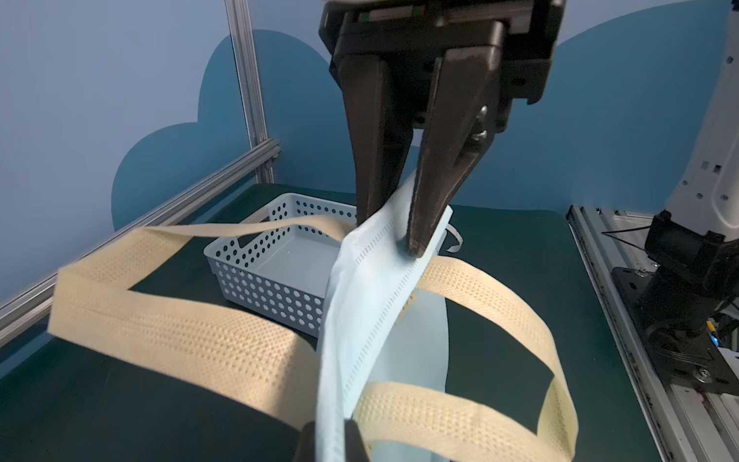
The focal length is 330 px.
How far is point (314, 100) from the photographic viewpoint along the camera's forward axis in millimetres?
735

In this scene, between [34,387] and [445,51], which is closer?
[445,51]

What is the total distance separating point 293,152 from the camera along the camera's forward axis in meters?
0.802

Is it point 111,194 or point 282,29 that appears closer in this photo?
point 111,194

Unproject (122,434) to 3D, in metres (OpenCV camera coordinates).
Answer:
(-0.250, 0.191, 0.303)

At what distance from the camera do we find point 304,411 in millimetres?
90

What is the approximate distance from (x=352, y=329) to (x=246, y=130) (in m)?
0.759

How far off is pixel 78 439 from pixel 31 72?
1.292 ft

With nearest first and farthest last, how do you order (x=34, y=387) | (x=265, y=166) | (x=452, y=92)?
1. (x=452, y=92)
2. (x=34, y=387)
3. (x=265, y=166)

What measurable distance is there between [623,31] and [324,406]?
0.723 meters

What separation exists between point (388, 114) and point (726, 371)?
1.568 ft

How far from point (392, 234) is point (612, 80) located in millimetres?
651

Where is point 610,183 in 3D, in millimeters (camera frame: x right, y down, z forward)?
(456, -84, 679)

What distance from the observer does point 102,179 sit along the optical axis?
1.504 feet

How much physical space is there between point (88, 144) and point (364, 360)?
1.762ft

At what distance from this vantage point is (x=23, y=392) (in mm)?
330

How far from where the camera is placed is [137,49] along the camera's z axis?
47.9cm

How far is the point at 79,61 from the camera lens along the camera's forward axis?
1.327 ft

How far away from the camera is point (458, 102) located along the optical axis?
0.135m

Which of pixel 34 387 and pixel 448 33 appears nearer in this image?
pixel 448 33

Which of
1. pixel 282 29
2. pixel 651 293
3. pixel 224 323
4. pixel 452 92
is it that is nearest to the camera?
pixel 224 323

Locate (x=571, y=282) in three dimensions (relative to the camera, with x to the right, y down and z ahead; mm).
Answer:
(298, 73, 523)

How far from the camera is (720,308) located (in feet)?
1.333
